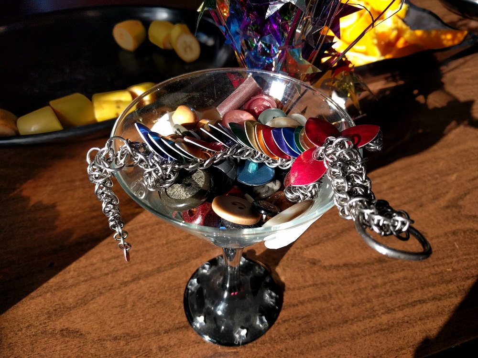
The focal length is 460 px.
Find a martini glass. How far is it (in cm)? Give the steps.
Location: (228, 276)
Edge pixels: (218, 70), (235, 345)
Span in the image = √((235 - 218)² + (345 - 70)²) = 276 px
Real span ≈ 17.1 cm
Depth = focal length × real span / span in the image = 460 × 17.1 / 276 = 28.5 cm
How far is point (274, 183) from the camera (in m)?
0.249
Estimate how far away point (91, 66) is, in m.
0.431
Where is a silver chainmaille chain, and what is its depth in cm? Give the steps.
Location: (330, 153)
Edge pixels: (89, 167), (411, 220)
Span in the image = √((411 - 89)² + (220 - 167)²) = 326 px
Real span ≈ 14.1 cm
Depth = focal length × real span / span in the image = 460 × 14.1 / 326 = 19.9 cm
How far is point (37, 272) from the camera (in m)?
0.296
